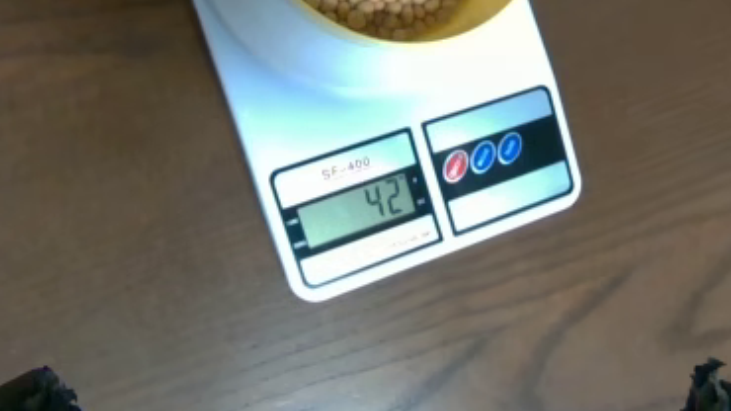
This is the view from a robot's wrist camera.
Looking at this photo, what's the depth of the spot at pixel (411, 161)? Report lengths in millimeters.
294 mm

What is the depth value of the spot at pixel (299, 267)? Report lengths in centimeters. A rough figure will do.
29 cm

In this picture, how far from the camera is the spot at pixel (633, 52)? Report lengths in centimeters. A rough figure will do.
34 cm

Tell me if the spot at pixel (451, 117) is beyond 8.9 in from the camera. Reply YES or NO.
YES

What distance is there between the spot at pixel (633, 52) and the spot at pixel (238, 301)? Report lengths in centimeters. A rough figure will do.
24 cm

